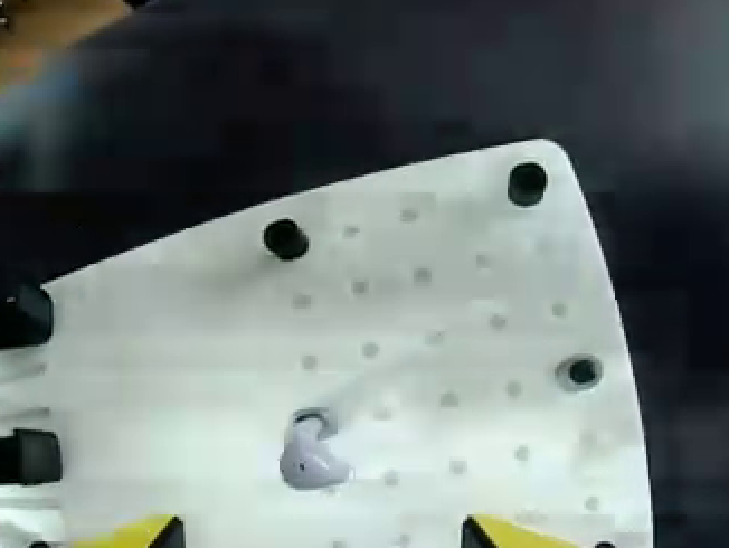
Q: How far from the camera would you say the loose earbud at 307,452 is in cm? Leave out the unit.
A: 10.8
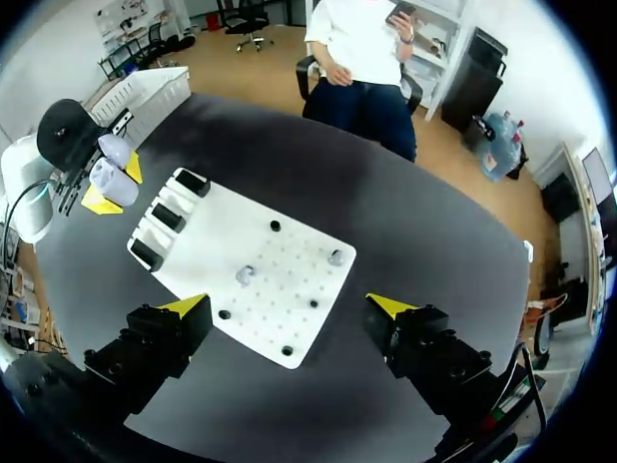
Q: How far from the camera would you say pixel 197,108 is in cm? Leave out the unit.
A: 35.5
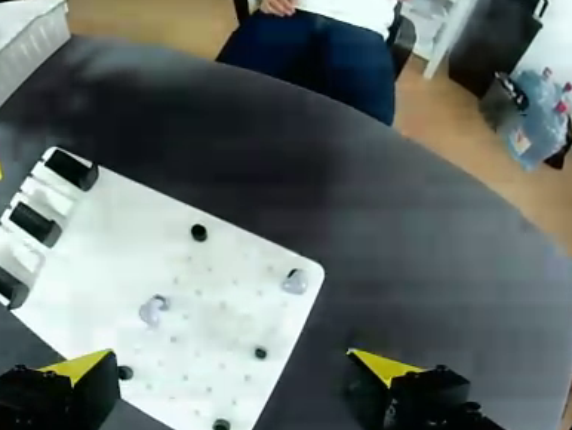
Q: How far from the camera would you say the board at 217,258 is in cm? Leave out the unit.
A: 23.1
